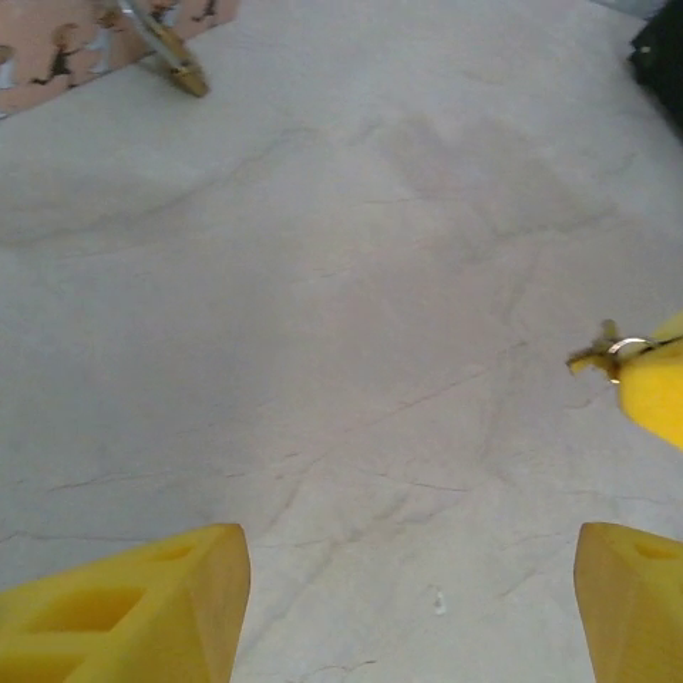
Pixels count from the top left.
Which side would I find the padlock at pixel x=178, y=67 on relative to my fingers, left or right?
left

